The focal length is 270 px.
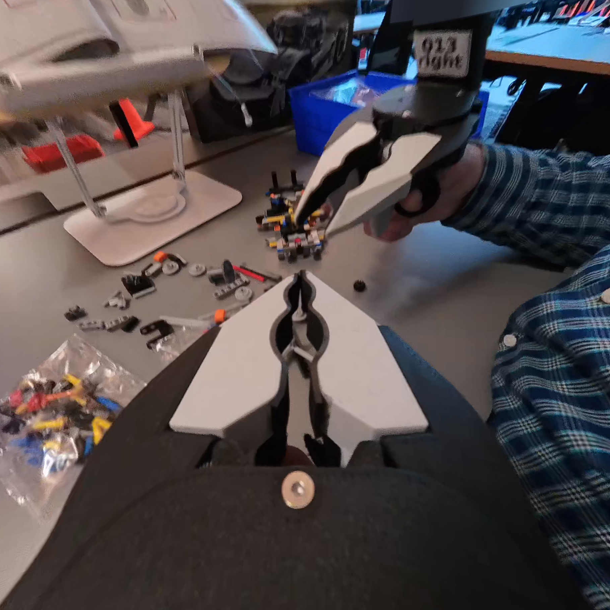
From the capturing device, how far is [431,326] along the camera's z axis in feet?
0.90

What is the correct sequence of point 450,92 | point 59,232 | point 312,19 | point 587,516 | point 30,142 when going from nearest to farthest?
point 587,516
point 450,92
point 59,232
point 312,19
point 30,142

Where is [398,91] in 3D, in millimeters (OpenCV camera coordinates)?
(75, -171, 216)

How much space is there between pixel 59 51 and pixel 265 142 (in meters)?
0.41

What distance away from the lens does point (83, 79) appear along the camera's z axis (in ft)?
0.79

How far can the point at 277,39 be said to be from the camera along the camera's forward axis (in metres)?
0.53

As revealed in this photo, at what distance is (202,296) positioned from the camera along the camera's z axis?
299mm

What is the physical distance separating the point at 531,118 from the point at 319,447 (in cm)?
218.1

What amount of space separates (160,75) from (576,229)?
465mm

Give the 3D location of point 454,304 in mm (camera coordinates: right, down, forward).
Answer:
(162, -1, 295)

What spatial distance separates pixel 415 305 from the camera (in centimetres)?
29.3

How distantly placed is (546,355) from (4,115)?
0.47m

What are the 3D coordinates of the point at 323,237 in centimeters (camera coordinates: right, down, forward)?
(2.4, -9.1, 35.9)

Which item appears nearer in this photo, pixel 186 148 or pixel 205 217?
pixel 205 217

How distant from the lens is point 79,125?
287.1 centimetres

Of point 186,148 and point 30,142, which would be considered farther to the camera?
point 30,142

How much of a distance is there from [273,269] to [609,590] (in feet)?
1.07

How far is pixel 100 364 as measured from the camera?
238 millimetres

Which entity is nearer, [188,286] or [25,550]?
[25,550]

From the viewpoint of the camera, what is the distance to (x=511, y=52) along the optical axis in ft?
3.81

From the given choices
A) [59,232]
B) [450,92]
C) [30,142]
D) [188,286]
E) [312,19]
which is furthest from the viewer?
[30,142]

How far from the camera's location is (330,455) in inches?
7.89

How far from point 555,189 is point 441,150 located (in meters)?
0.18
